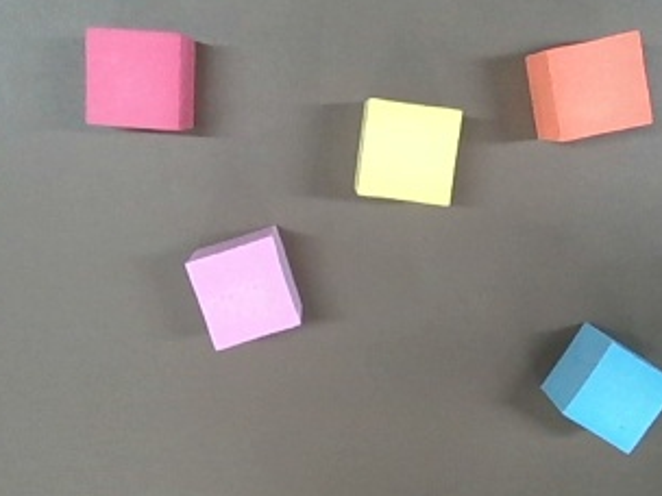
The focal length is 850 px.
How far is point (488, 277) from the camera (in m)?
0.62
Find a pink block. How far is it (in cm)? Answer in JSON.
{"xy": [140, 75], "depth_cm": 52.6}
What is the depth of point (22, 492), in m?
0.64
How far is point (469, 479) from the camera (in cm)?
65.5
